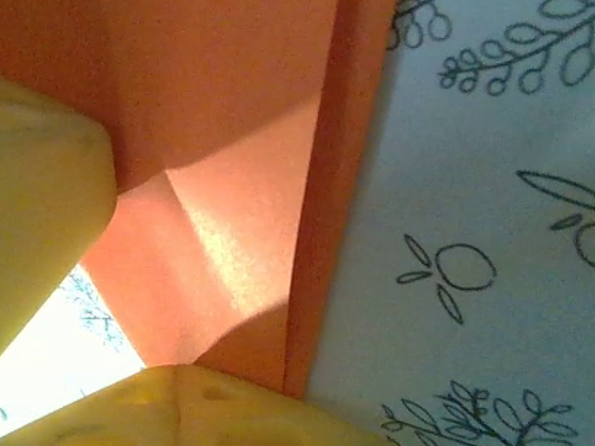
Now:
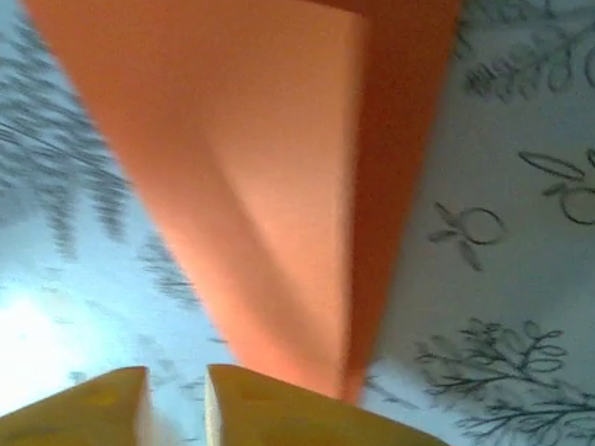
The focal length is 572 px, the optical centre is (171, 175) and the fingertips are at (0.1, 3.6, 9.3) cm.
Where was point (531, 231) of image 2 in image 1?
[534, 276]
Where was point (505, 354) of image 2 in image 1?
[495, 429]
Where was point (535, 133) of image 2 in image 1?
[543, 145]
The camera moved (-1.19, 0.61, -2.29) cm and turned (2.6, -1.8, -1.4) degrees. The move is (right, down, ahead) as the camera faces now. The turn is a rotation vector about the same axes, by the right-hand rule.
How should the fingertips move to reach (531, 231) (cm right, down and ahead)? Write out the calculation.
In image 1: (534, 276)
Lens distortion: small
With the camera's turn undone = (534, 276) rotated by (-2.6, 1.8, 1.4) degrees = (560, 315)
Shift in y = 315 - 231 = 84 px
Pixels from centre = 315 - 175 = 140 px
Depth = (focal length * move down - pixels from centre * move ahead) / shift = (572 * 0.61 - 140 * (-2.29)) / 84 = (348.92 - (-320.6)) / 84 = 669.52 / 84 = 8.0 cm
Right of the camera = (x - centre x) * depth / focal length = (531 - 171) * 8.0 / 572 = 5.0 cm
Down from the camera = (y - centre y) * depth / focal length = (231 - 175) * 8.0 / 572 = 0.8 cm
Offset = (right, down, depth) - fingertips = (5.0, 0.8, 8.0) - (0.1, 3.6, 9.3) = (4.9, -2.8, -1.3) cm
Is that point where the fingertips would close? no
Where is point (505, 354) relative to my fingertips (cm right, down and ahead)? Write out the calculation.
In image 1: (495, 429)
Lens distortion: small
With the camera's turn undone = (495, 429) rotated by (-2.6, 1.8, 1.4) degrees = (520, 474)
Shift in y = 474 - 354 = 120 px
Pixels from centre = 474 - 175 = 299 px
Depth = (focal length * move down - pixels from centre * move ahead) / shift = (572 * 0.61 - 299 * (-2.29)) / 120 = (348.92 - (-684.71)) / 120 = 1033.63 / 120 = 8.6 cm
Right of the camera = (x - centre x) * depth / focal length = (505 - 171) * 8.6 / 572 = 5.0 cm
Down from the camera = (y - centre y) * depth / focal length = (354 - 175) * 8.6 / 572 = 2.7 cm
Offset = (right, down, depth) - fingertips = (5.0, 2.7, 8.6) - (0.1, 3.6, 9.3) = (4.9, -0.9, -0.7) cm
Is that point where the fingertips would close? maybe
